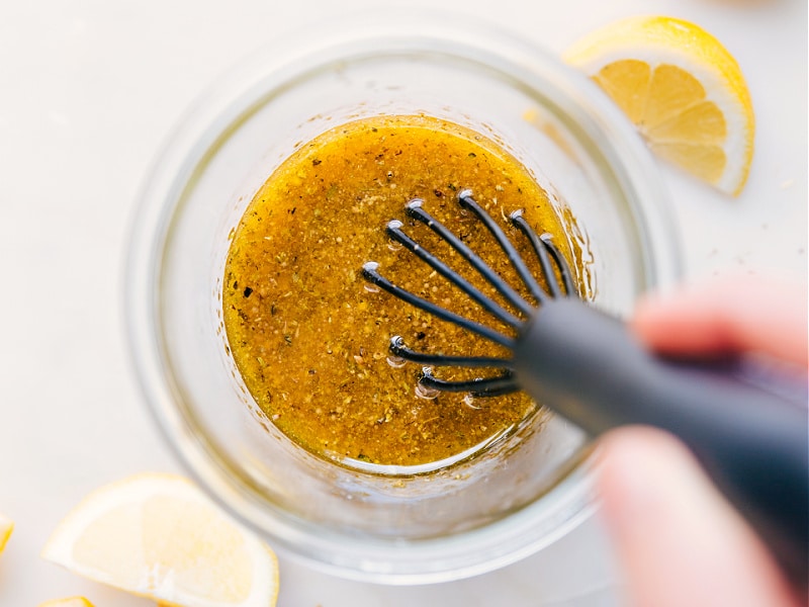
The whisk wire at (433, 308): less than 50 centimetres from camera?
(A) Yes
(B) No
A
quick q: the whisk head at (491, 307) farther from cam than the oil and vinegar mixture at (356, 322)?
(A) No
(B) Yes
A
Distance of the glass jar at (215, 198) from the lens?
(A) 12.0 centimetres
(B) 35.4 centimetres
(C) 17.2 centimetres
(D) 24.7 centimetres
D
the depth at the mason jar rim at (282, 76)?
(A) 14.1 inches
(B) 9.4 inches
B
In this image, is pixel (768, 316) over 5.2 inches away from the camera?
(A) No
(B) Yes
B
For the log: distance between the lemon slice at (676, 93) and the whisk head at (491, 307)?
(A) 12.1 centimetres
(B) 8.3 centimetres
B
